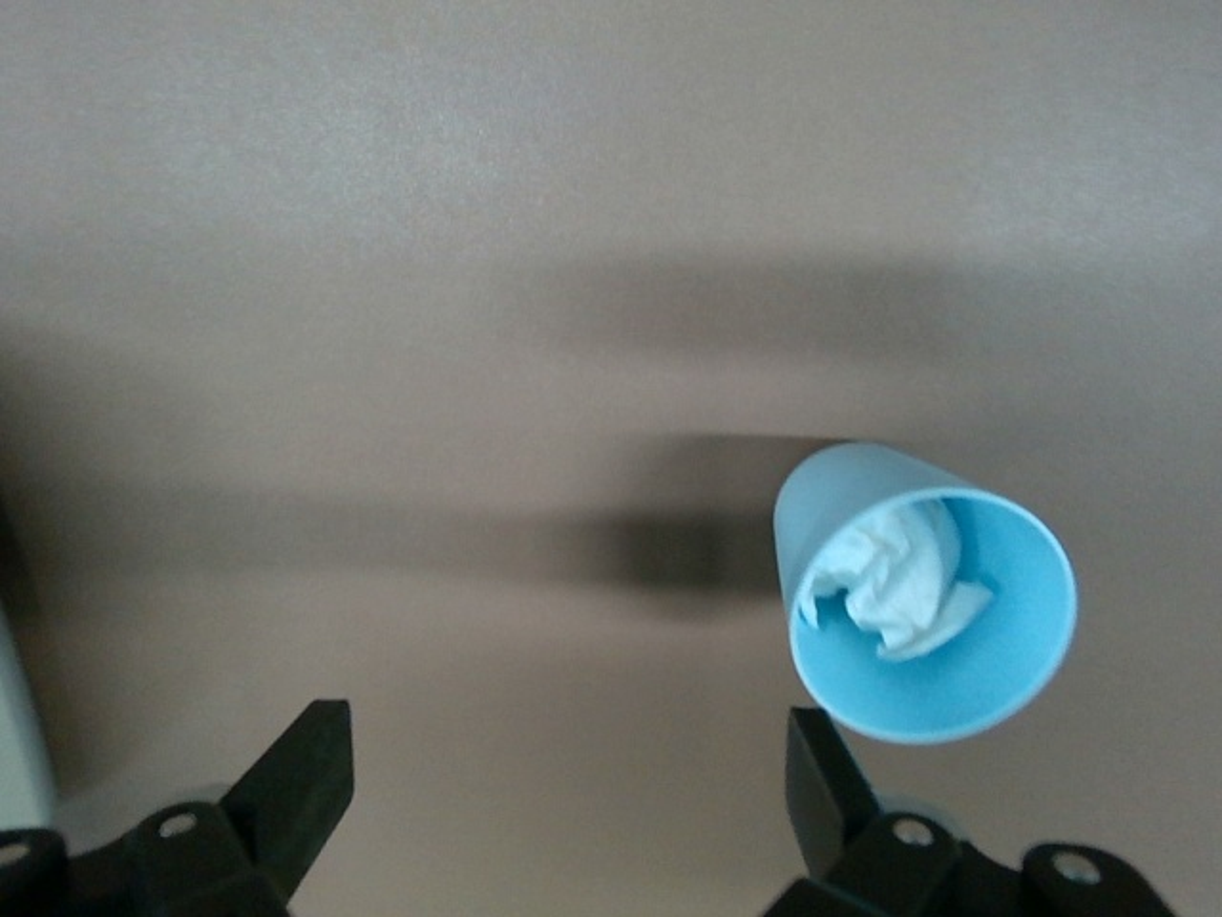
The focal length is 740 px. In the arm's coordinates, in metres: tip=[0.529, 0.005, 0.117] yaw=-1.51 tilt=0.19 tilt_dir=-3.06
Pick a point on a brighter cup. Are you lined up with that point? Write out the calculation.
Brighter cup: pixel (944, 696)
Where the gripper would land: (587, 540)
Offset right in the picture: about 0.112 m
Offset up in the picture: about -0.031 m
Picture right, in the arm's axes = (cos(yaw), sin(yaw)) = (cos(-1.51), sin(-1.51)) = (0.061, -0.998)
Picture up, in the arm's axes = (-sin(yaw), cos(yaw)) = (0.998, 0.061)
Move = offset right * picture right + offset up * picture up = 0.112 * (0.061, -0.998) + (-0.031) * (0.998, 0.061) = (-0.024, -0.114) m
Target = tip + move = (0.529, 0.005) + (-0.024, -0.114) = (0.505, -0.109) m
Length of the move = sqrt((-0.024)^2 + (-0.114)^2) = 0.116 m
Lined up (within 0.02 m)? 0.116 >= 0.02, so no
